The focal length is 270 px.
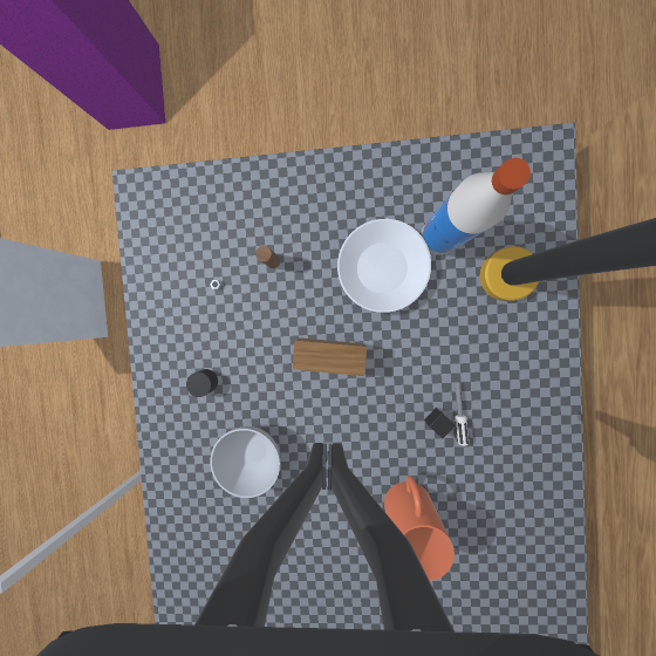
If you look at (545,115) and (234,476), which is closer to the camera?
(234,476)

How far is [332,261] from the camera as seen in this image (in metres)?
0.482

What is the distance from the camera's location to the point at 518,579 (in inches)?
19.17

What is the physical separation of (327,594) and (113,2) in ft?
7.112

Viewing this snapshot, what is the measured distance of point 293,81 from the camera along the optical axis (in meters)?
1.387

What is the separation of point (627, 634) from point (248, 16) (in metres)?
2.535

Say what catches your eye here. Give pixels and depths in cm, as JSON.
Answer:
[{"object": "bowl", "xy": [245, 462], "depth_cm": 50.3}, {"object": "plate", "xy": [384, 265], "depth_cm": 47.2}, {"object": "screwdriver", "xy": [460, 421], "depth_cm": 46.2}, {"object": "cube", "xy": [439, 423], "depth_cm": 45.2}, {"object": "block", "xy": [329, 356], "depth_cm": 43.7}, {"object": "cylinder", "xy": [267, 257], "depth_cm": 42.8}]

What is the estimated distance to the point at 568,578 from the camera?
48.1cm

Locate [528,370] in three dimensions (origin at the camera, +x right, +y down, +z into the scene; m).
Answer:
(0.352, 0.075, 0.469)

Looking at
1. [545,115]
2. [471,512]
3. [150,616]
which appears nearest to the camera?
[471,512]

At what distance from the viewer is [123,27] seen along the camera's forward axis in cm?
117.6

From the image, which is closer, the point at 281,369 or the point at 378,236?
the point at 378,236

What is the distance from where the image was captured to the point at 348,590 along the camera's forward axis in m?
0.507

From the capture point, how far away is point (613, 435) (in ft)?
1.624

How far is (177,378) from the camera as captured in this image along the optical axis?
1.669 feet

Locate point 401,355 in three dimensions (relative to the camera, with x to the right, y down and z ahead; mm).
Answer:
(132, 49, 482)

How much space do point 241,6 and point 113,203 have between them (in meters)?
1.226

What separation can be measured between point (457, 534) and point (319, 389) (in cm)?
36.6
